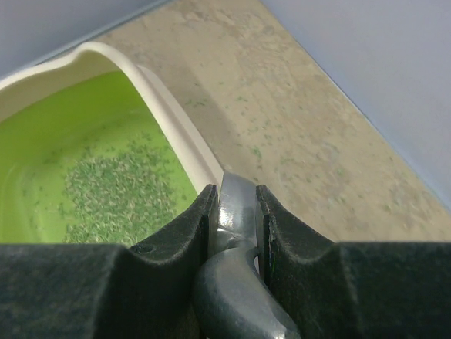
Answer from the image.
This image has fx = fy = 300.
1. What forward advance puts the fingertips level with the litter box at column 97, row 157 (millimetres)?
Around 196 millimetres
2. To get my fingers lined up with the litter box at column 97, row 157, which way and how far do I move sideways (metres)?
0.205 metres to the left
